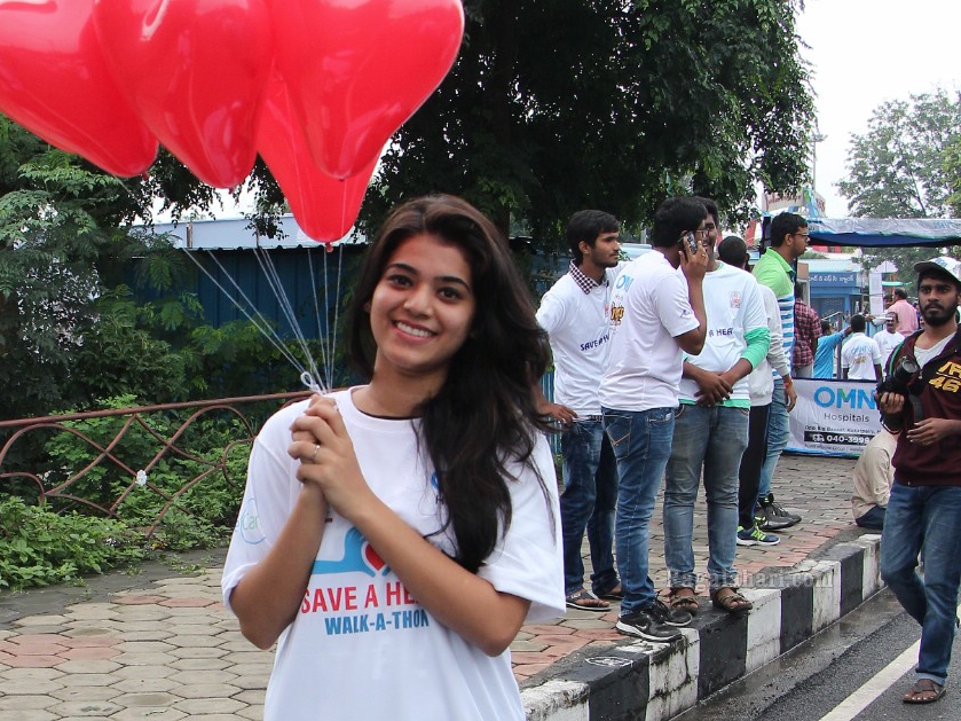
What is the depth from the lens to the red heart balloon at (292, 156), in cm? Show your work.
Edges: (276, 67), (332, 243)
Physical size across the line of sight: about 32.5 cm
Apparent size = sqrt((332 - 276)^2 + (243 - 67)^2) = 185 px
Focal length: about 1620 px
Distance = focal length * physical size / apparent size = 1620 * 32.5 / 185 = 284.6 cm
